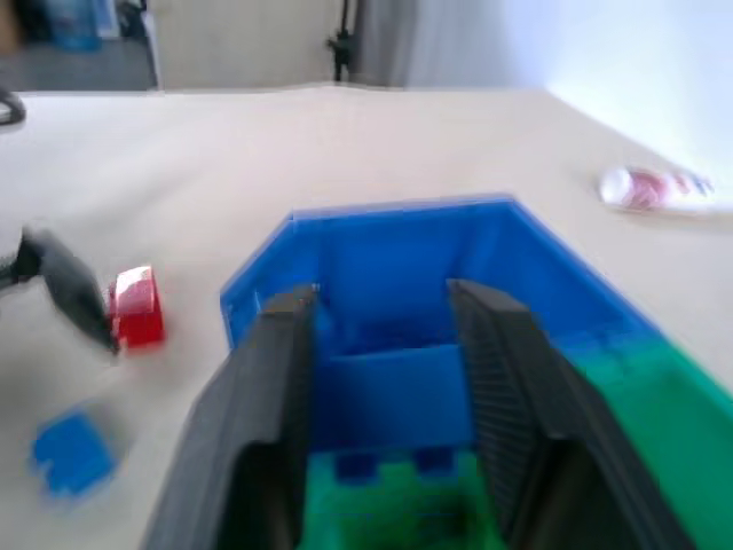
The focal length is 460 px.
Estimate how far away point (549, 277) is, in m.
0.247
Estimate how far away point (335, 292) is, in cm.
25.9
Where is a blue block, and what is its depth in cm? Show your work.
Position in the image: (72, 455)
Opposite edges: (52, 421), (88, 488)
Size in pixels = √((88 - 52)² + (488 - 421)²) = 76 px
Actual size ≈ 3.4 cm
Distance = focal length · actual size / size in pixels = 460 · 3.4 / 76 = 20.6 cm
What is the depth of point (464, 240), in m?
0.275
